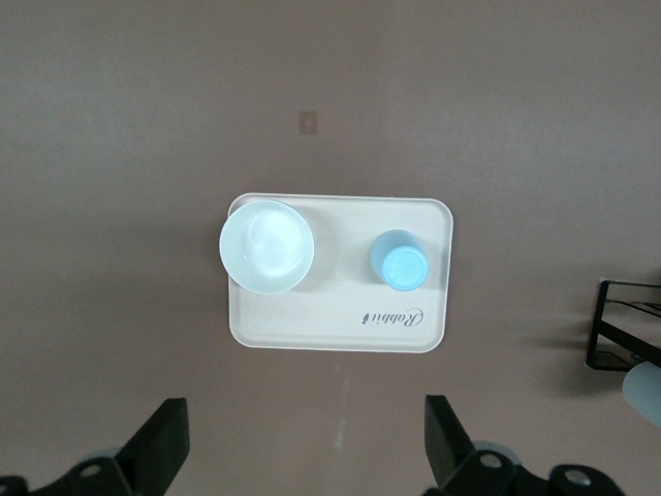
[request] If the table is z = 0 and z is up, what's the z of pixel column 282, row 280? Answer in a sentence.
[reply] Its height is 3.8 cm.
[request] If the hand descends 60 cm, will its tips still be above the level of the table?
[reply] No
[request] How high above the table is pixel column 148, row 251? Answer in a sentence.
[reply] Its height is 0.0 cm.
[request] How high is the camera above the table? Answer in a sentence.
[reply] The camera is at 55.4 cm.
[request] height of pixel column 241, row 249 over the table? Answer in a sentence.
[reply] Its height is 2.9 cm.
